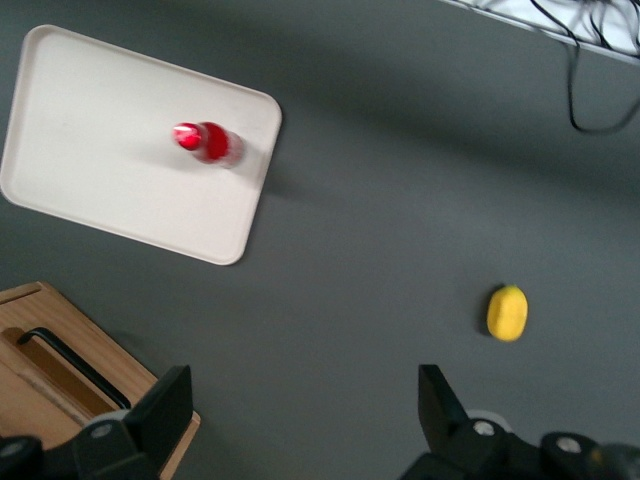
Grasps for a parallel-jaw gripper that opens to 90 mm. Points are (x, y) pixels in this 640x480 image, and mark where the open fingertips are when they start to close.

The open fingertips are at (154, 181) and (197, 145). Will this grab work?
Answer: No

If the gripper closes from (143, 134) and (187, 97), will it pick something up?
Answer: No

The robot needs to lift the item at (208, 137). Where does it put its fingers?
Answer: [[177, 155], [223, 121]]

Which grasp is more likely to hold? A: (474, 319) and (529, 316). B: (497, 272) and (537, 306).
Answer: A

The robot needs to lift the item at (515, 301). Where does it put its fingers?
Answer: [[476, 305], [530, 306]]

